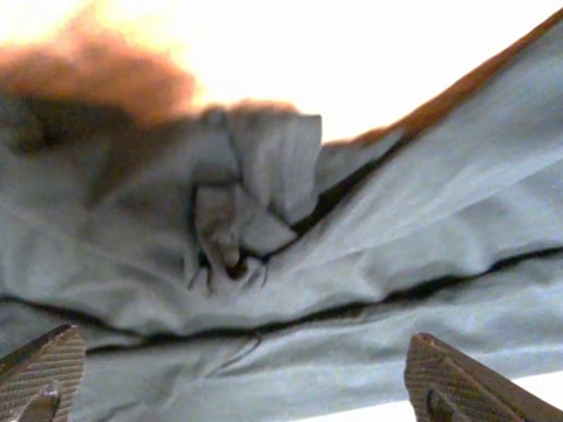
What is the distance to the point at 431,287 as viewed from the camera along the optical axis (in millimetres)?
259

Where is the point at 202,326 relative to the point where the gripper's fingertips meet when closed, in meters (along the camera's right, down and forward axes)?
(-0.045, 0.046, 0.164)

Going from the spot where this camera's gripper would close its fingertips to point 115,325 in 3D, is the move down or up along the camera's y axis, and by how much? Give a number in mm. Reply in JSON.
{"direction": "down", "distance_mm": 45}

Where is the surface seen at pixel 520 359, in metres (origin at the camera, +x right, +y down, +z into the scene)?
(0.180, 0.113, 0.303)

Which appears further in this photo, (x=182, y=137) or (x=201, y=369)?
(x=201, y=369)

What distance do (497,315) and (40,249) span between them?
30.6 centimetres

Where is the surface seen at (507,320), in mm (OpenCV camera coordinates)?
(159, 78, 282)

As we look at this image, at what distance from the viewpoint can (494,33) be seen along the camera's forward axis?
0.186 meters

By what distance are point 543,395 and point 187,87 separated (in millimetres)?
367

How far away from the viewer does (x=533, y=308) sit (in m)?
0.279

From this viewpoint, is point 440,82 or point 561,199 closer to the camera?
point 440,82

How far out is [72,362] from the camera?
0.285 ft

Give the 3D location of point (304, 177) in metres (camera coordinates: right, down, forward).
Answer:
(0.012, -0.018, 0.211)

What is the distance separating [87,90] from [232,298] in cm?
14.9

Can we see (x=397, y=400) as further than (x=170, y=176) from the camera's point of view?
Yes

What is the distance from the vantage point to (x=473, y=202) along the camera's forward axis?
231 millimetres

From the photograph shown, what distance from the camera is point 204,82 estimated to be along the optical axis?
181 millimetres

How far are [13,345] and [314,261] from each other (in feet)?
0.710

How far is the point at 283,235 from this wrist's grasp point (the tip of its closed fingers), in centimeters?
12.8

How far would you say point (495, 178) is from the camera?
0.738 feet

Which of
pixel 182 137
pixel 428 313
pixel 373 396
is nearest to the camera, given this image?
pixel 182 137

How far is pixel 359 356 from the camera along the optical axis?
0.935 feet

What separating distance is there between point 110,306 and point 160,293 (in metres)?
0.035

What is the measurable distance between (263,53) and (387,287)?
0.546ft

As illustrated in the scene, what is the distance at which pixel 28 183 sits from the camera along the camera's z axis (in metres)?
0.189

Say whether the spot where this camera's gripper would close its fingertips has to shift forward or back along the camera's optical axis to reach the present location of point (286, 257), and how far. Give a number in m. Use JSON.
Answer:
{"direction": "forward", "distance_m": 0.129}

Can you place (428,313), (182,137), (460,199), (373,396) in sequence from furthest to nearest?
(373,396)
(428,313)
(460,199)
(182,137)
